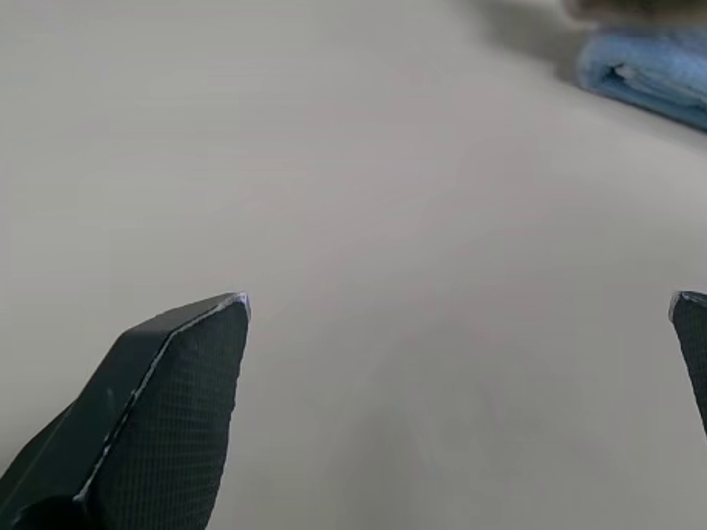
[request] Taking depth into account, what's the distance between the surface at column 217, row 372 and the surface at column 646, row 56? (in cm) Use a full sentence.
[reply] Going straight from the surface at column 217, row 372 to the surface at column 646, row 56 covers 35.3cm.
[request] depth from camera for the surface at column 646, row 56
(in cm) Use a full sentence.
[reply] From where the picture was taken, the surface at column 646, row 56 is about 34.9cm away.
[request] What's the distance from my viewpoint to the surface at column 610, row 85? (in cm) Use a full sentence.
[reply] From where the picture was taken, the surface at column 610, row 85 is about 37.0cm away.
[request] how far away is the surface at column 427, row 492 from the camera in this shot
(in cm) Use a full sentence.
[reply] The z-distance from the camera to the surface at column 427, row 492 is 15.0cm.
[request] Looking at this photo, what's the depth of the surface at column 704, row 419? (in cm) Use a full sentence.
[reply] As far as I can tell, the surface at column 704, row 419 is 8.9cm from the camera.
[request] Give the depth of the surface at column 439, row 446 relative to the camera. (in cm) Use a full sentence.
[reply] The image puts the surface at column 439, row 446 at a depth of 16.2cm.
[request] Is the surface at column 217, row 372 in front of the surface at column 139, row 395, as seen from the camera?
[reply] nope
